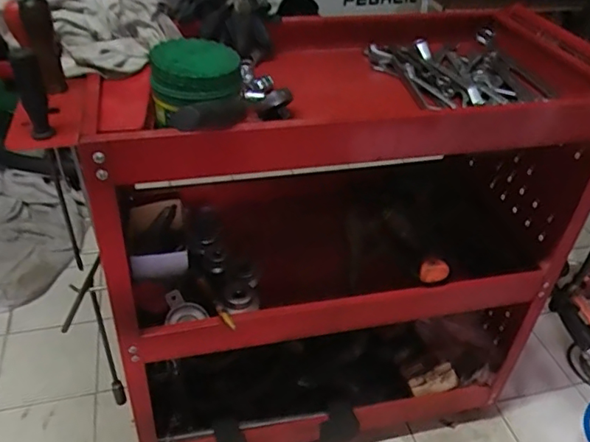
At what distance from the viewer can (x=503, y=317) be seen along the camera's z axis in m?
1.057

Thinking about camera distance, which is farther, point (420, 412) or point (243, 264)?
point (420, 412)

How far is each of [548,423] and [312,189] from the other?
69.6 centimetres

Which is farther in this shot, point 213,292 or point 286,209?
point 286,209

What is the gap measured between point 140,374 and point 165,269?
16.8 cm

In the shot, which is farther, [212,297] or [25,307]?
[25,307]

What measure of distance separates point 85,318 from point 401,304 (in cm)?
84.8

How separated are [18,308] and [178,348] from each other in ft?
2.546

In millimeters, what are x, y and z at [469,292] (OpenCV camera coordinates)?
(271, 112, 844)

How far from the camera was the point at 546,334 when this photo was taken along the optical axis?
4.380 ft

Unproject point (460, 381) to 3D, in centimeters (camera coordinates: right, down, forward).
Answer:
(32.1, 31.3, 105.5)

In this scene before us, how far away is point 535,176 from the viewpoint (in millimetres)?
912

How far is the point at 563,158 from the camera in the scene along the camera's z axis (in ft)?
2.758

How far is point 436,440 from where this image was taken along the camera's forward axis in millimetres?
1092

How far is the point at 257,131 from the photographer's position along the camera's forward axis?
0.567 m

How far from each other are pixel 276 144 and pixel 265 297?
28.7 cm

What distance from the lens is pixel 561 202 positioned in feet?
2.835

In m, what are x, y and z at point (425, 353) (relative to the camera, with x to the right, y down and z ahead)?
(0.254, 0.258, 1.058)

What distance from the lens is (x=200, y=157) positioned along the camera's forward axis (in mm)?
566

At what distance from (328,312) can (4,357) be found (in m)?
0.868

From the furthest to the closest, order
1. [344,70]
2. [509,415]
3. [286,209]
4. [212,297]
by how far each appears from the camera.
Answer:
[509,415]
[286,209]
[344,70]
[212,297]

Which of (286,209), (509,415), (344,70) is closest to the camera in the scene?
(344,70)

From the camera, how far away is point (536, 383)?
1.279 metres
